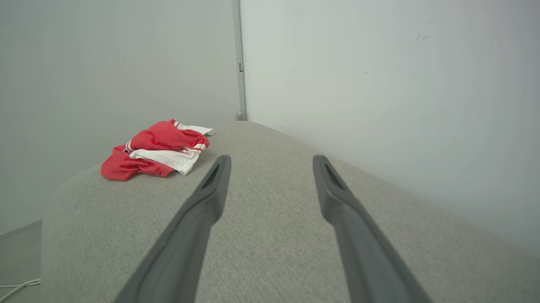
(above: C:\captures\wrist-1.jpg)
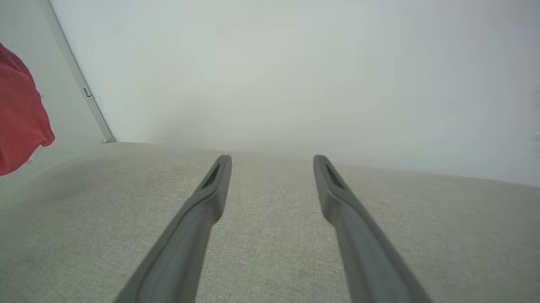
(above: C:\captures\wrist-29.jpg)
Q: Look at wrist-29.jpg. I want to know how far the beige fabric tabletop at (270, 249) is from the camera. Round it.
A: roughly 24cm
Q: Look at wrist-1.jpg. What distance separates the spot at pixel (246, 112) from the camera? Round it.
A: roughly 103cm
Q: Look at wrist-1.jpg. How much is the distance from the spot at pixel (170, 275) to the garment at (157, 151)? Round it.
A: roughly 39cm
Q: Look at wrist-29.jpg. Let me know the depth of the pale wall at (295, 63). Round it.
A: roughly 51cm
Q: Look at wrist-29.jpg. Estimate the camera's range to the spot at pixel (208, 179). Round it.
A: roughly 9cm
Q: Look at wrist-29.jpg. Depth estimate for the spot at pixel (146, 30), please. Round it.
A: roughly 61cm
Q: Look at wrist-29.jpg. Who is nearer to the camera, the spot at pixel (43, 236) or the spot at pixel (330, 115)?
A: the spot at pixel (43, 236)
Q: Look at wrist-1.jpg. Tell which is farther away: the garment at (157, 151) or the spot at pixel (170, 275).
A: the garment at (157, 151)
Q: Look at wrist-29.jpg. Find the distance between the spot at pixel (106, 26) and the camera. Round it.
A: roughly 65cm
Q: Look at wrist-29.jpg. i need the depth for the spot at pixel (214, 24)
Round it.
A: roughly 54cm
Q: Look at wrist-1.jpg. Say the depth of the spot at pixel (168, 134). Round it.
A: roughly 42cm
